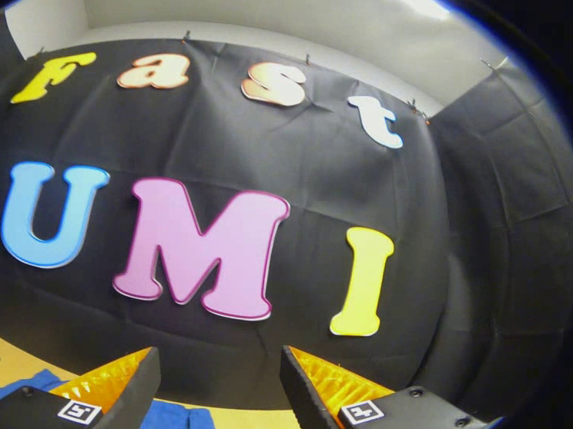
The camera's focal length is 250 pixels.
Farther one, pixel [235, 216] or pixel [366, 225]?
Pixel [366, 225].
Between pixel [179, 218] and pixel [107, 327], what's the distance?
~12.1 inches.
So how far away from us is pixel [179, 218] in this picture?
~17.5 inches.
Find the depth of pixel [384, 177].
~28.4 inches.
Tell me how far into the scene pixel [58, 122] sits, measured from the camera.
~15.8 inches.
Estimate the distance between the camera and pixel [295, 307].
~19.2 inches.
Can you tell how far pixel [107, 327] is from the camera?
~13.7 inches.
Pixel [58, 122] from pixel [384, 177], distance?
~37.5 inches.
